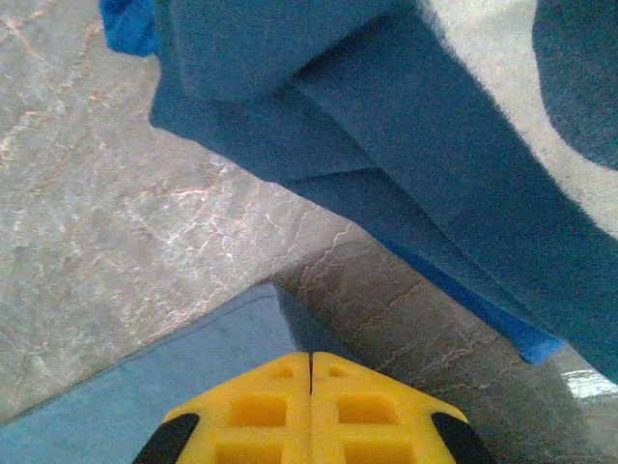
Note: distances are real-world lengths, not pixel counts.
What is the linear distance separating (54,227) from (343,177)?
17.1 cm

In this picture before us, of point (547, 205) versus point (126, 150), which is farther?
point (126, 150)

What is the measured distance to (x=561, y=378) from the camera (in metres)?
0.142

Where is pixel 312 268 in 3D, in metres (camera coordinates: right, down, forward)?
(0.000, 0.017, 0.163)

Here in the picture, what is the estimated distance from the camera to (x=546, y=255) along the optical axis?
0.328ft

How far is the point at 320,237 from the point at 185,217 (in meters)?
0.066

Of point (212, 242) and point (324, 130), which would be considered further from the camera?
point (212, 242)

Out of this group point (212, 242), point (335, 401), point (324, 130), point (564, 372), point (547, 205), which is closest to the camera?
point (335, 401)

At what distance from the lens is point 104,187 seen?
18.8 centimetres

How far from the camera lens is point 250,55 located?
101mm

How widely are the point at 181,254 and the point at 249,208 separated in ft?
0.147

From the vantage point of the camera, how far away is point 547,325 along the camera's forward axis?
11.2cm

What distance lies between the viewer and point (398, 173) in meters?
0.109

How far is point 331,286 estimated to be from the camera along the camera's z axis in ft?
0.533

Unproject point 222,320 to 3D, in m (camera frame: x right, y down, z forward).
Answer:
(-0.043, 0.044, 0.181)

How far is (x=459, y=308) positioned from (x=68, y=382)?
22.8 centimetres

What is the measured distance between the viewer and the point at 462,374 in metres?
0.153
